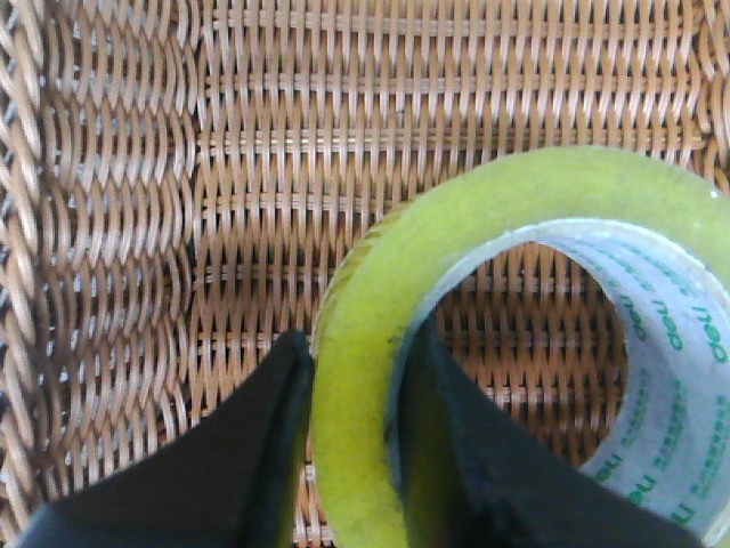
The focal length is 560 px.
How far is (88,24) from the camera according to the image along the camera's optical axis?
0.493 ft

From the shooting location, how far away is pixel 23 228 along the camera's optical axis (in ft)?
0.44

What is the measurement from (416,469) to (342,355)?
0.02m

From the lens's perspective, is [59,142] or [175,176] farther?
[175,176]

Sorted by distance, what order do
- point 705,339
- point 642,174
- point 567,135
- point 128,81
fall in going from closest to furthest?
point 642,174 → point 705,339 → point 128,81 → point 567,135

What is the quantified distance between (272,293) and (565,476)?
13.2 cm

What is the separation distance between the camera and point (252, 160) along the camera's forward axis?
7.44 inches

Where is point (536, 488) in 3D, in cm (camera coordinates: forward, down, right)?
(6.6, 2.8, 2.0)

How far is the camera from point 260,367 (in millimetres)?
98

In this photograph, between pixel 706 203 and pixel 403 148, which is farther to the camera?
pixel 403 148

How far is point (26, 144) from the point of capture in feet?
0.45

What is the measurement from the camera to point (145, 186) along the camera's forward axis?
17.1cm

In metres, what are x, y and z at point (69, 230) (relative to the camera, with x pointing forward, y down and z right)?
(0.145, -0.005, -0.076)

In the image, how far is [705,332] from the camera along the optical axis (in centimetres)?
12.7

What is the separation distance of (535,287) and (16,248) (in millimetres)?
151

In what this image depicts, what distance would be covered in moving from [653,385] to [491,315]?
52 millimetres

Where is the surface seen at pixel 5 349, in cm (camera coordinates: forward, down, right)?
(13.7, 2.5, -8.7)

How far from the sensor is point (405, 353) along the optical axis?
10.7 cm

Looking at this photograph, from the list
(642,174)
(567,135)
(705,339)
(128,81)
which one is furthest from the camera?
(567,135)

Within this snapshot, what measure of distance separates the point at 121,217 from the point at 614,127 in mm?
159

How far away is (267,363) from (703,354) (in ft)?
0.33

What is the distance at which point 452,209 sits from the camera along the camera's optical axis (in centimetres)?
10.5

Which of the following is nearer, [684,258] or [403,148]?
[684,258]
